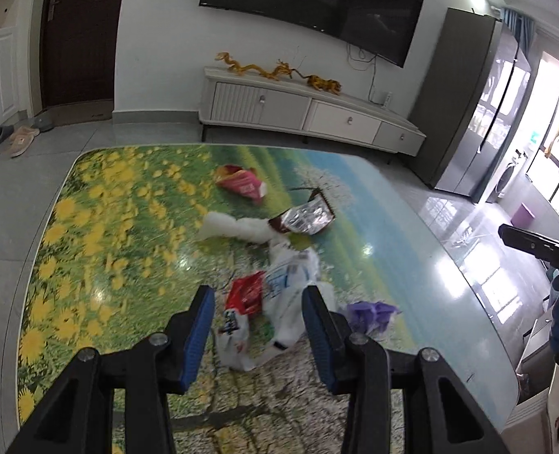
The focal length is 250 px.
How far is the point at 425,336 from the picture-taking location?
0.233m

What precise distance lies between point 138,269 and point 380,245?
0.297 m

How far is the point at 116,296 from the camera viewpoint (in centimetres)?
17.8

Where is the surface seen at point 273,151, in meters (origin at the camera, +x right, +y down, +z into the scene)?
(-0.010, -0.136, 0.439)

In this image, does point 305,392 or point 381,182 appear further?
point 381,182

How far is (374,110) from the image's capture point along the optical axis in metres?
1.615

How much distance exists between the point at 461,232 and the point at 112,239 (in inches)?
81.39

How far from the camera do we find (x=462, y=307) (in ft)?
0.931

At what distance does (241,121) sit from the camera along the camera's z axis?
135.4 centimetres

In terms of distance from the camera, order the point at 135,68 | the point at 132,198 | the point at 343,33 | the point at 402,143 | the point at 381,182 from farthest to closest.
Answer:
the point at 402,143
the point at 343,33
the point at 135,68
the point at 381,182
the point at 132,198

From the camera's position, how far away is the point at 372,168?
1.707 feet

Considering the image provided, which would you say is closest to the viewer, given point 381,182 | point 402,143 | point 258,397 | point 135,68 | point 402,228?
point 258,397

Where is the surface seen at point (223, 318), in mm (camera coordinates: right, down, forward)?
(-46, 77, 198)

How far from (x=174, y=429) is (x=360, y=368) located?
0.480ft

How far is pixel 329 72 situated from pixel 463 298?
1.748m

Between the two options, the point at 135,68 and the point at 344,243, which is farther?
the point at 135,68

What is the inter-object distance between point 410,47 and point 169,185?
88.61 inches

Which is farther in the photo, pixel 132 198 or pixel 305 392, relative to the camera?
pixel 132 198

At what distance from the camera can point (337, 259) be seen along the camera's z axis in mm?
286

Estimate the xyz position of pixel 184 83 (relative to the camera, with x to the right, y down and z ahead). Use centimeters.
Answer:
(-58.6, -91.8, 132.5)

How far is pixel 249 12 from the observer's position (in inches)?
41.84

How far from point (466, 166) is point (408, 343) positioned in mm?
2354

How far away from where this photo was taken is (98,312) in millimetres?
161
